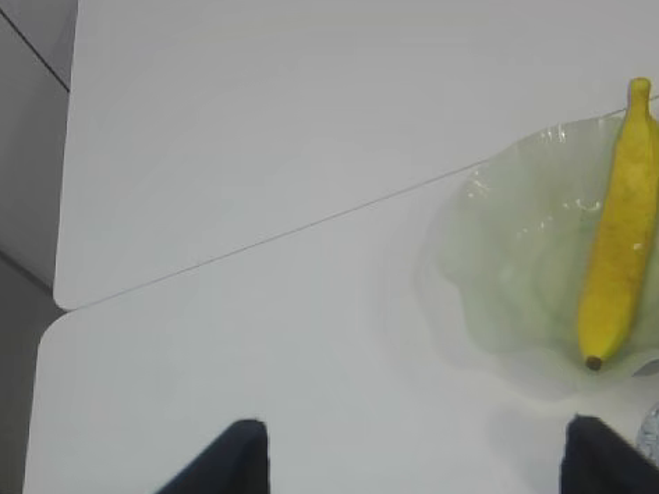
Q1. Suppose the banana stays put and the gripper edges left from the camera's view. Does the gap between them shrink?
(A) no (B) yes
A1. (A) no

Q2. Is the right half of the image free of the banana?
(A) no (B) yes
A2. (A) no

